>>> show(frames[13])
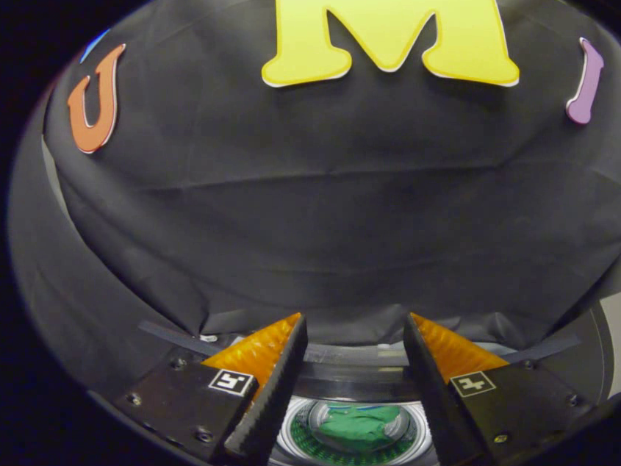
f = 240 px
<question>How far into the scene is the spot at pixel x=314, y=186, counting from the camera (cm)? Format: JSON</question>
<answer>{"estimate_cm": 37.3}</answer>
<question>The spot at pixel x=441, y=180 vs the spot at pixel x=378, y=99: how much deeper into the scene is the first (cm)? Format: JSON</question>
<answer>{"estimate_cm": 7.1}</answer>
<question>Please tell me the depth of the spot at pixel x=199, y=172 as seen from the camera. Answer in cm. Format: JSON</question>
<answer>{"estimate_cm": 38.0}</answer>
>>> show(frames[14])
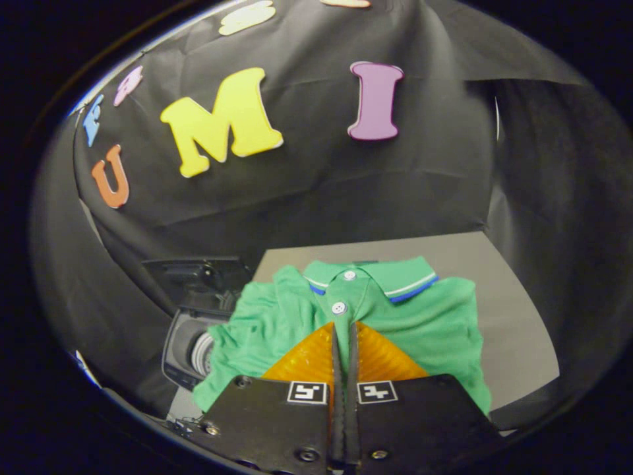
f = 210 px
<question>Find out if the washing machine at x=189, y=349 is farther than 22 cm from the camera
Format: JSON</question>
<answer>{"estimate": true}</answer>
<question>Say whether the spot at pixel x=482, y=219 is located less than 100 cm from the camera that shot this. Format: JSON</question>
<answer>{"estimate": true}</answer>
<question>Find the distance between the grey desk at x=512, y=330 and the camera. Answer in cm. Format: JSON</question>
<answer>{"estimate_cm": 12.3}</answer>
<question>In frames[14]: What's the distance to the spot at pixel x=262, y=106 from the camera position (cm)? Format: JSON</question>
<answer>{"estimate_cm": 45.9}</answer>
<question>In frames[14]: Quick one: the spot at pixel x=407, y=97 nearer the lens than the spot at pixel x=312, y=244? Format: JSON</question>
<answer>{"estimate": true}</answer>
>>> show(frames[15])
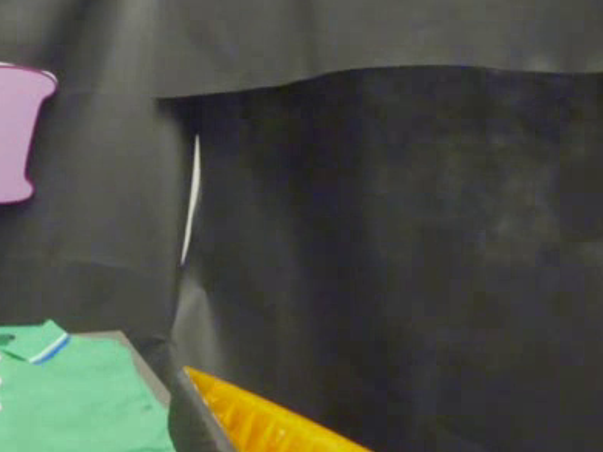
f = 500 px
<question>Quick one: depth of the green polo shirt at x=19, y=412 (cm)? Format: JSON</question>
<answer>{"estimate_cm": 34.9}</answer>
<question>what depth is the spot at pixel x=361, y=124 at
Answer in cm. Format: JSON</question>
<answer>{"estimate_cm": 61.5}</answer>
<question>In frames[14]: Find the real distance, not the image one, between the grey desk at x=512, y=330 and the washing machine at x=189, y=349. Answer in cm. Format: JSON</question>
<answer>{"estimate_cm": 76.8}</answer>
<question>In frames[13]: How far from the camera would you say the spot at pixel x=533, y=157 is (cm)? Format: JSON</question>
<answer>{"estimate_cm": 25.2}</answer>
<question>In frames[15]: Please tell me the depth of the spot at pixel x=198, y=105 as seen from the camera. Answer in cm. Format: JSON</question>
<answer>{"estimate_cm": 87.0}</answer>
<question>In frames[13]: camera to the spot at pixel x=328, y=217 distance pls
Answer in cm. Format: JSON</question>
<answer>{"estimate_cm": 41.3}</answer>
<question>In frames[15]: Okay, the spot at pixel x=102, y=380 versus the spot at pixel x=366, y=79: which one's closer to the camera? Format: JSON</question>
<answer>{"estimate": "spot at pixel x=102, y=380"}</answer>
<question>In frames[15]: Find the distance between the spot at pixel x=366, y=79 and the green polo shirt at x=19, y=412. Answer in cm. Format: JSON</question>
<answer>{"estimate_cm": 55.6}</answer>
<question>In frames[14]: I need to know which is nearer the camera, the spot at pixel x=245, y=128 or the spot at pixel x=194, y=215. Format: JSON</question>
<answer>{"estimate": "spot at pixel x=245, y=128"}</answer>
